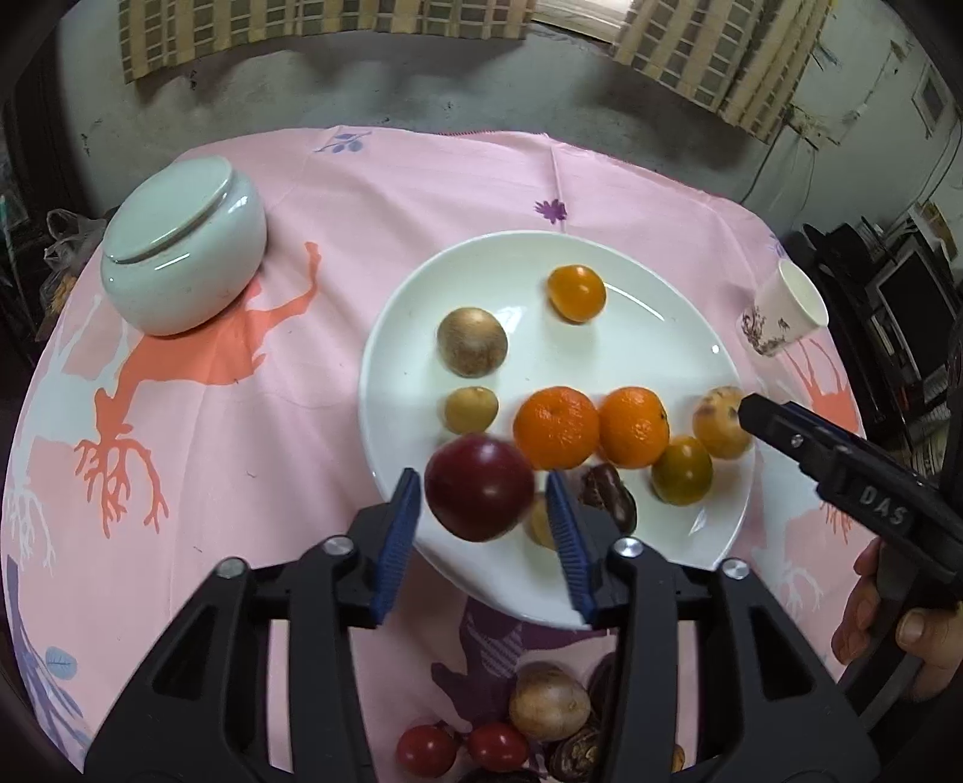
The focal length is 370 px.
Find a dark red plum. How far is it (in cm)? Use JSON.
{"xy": [480, 486], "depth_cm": 10.4}
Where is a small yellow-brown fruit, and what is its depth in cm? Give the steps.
Pixel: (471, 410)
Edge pixels: (441, 411), (498, 411)
Apparent size = 498 - 441 = 57 px
Physical size ~ 2.9 cm
Depth = focal length * physical size / apparent size = 370 * 2.9 / 57 = 18.8 cm
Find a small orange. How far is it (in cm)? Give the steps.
Pixel: (576, 294)
Edge pixels: (554, 269), (597, 315)
Apparent size = sqrt((597 - 554)**2 + (315 - 269)**2) = 63 px
Physical size ~ 4.3 cm
Depth = focal length * physical size / apparent size = 370 * 4.3 / 63 = 25.3 cm
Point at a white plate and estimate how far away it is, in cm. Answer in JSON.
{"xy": [530, 253], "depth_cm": 25.4}
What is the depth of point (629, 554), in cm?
6.7
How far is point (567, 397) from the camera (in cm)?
18.5
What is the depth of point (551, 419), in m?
0.180
